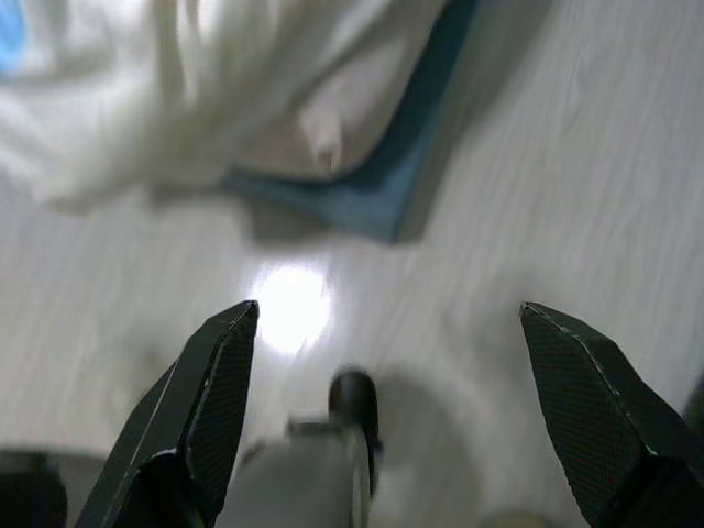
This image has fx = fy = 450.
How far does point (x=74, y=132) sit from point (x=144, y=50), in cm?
7.5 centimetres.
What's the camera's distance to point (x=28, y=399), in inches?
27.5 inches.
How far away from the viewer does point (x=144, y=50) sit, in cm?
23.3 centimetres.
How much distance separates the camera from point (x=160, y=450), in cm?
6.6 centimetres.
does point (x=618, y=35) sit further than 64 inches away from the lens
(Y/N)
N.
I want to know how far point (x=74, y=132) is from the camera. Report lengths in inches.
10.6 inches.
